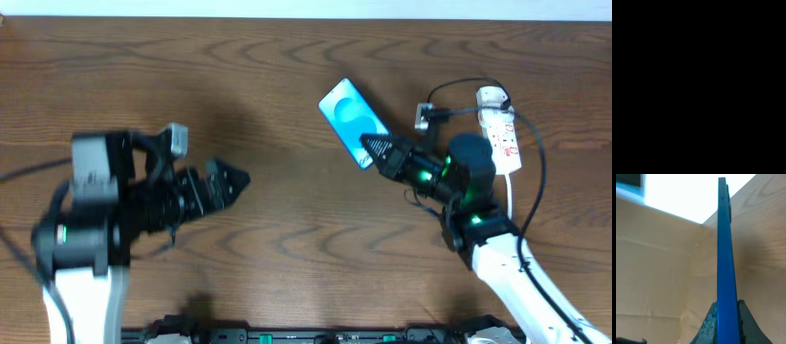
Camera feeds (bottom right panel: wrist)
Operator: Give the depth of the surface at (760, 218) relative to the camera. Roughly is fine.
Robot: That's 43 cm.
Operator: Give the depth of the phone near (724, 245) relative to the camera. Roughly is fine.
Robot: That's 9 cm.
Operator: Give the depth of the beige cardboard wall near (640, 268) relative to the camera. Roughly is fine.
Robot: That's 86 cm.
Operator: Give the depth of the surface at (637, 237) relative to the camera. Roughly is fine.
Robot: That's 87 cm.
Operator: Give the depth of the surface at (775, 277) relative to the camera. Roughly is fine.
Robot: That's 32 cm.
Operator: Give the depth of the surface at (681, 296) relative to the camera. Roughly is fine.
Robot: That's 93 cm.
